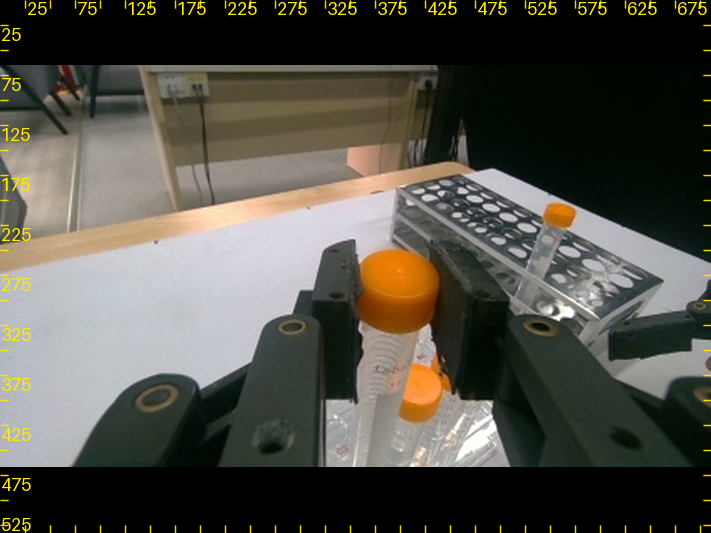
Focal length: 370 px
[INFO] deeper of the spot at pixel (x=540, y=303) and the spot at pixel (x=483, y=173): The spot at pixel (x=483, y=173).
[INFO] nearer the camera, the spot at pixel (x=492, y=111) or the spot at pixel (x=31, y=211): The spot at pixel (x=492, y=111).
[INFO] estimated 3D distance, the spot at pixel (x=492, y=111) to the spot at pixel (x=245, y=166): 160.6 centimetres.
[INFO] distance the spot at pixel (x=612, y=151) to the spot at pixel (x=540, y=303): 104.3 centimetres.
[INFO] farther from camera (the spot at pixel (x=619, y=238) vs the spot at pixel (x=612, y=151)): The spot at pixel (x=612, y=151).
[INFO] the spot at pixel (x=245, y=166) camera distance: 241.5 centimetres.
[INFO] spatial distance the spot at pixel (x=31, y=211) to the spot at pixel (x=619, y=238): 238.4 centimetres.
